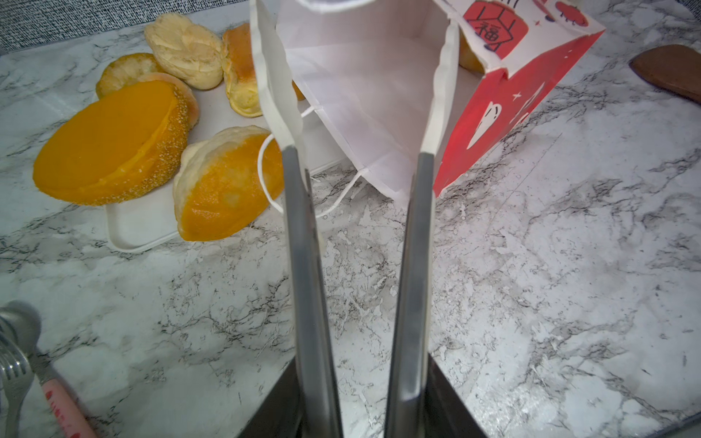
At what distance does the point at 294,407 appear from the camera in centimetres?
6.7

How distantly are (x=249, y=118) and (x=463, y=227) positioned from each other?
1.015ft

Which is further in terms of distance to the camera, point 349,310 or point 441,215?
point 441,215

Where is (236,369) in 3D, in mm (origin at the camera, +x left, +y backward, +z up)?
(120, -240, -135)

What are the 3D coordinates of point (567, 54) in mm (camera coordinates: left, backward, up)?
(-174, -204, 132)

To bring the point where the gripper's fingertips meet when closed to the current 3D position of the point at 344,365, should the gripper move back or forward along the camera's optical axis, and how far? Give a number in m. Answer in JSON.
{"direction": "forward", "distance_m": 0.145}

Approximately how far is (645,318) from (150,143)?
1.752 ft

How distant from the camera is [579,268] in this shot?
0.268 meters

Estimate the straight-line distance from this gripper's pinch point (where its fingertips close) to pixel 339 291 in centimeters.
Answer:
17.0

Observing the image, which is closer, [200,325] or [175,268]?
[200,325]

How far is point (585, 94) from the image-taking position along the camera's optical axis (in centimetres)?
34.4

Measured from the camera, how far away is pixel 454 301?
0.847 ft

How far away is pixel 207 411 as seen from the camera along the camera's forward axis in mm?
229

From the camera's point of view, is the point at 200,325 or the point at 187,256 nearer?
the point at 200,325

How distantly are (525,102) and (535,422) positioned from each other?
0.913ft

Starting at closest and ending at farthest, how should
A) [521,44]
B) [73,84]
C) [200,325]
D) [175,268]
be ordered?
[521,44], [200,325], [175,268], [73,84]

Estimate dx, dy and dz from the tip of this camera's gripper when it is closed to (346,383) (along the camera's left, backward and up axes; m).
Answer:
(0.012, -0.140, -0.093)

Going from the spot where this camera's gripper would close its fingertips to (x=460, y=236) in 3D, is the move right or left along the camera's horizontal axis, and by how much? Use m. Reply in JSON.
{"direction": "right", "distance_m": 0.117}

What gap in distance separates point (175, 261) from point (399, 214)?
261 mm

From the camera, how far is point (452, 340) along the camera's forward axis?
24.6cm

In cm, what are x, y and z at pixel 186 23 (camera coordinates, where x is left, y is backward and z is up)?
(23.4, -33.3, 25.4)

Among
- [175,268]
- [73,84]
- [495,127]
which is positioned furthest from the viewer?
[73,84]

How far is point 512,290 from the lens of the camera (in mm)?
261

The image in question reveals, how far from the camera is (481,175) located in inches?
12.07

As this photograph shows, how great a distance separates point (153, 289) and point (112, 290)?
4.6cm

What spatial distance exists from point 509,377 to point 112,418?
0.378 m

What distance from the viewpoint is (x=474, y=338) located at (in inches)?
9.70
